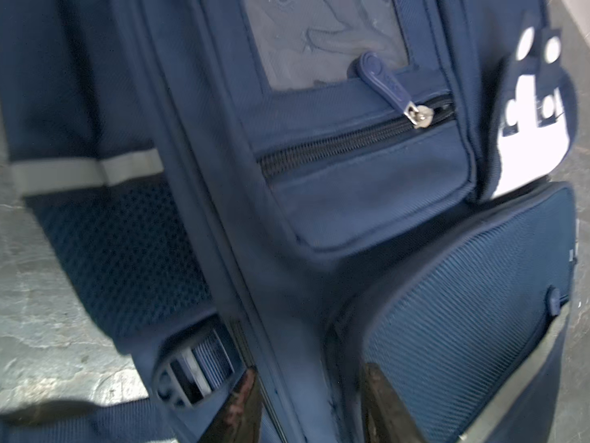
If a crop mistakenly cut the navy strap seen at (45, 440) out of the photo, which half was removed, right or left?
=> left
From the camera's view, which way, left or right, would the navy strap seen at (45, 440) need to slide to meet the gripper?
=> right
